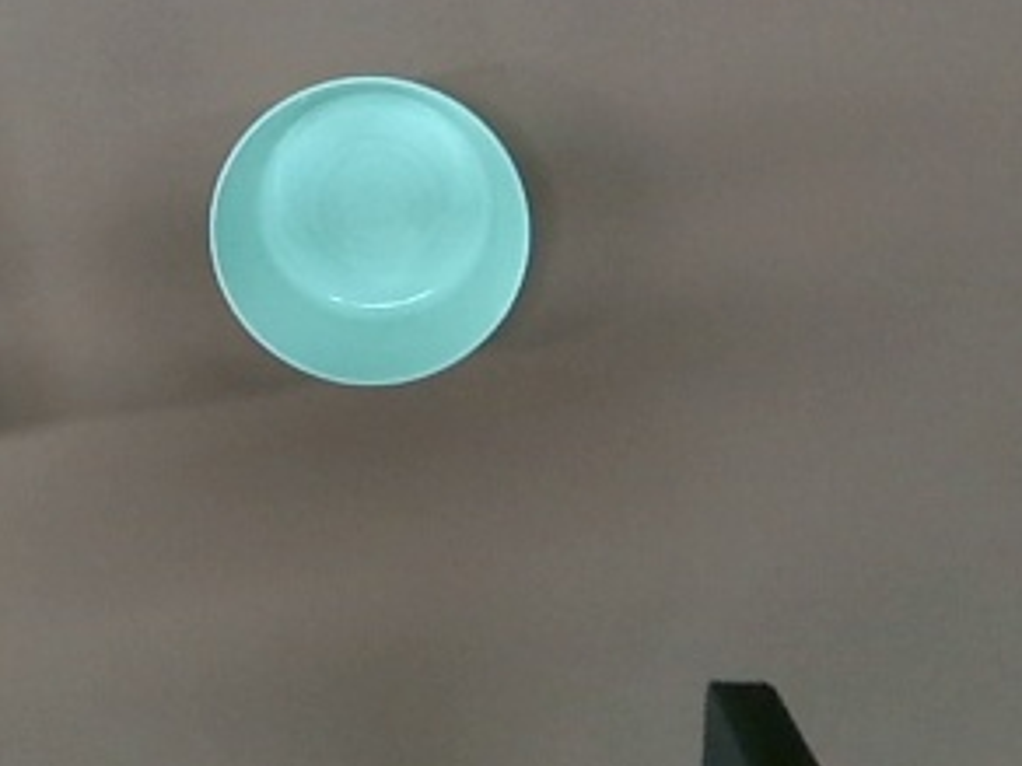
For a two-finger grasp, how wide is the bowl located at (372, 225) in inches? around 4.9 inches
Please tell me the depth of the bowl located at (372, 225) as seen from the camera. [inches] around 21.6 inches
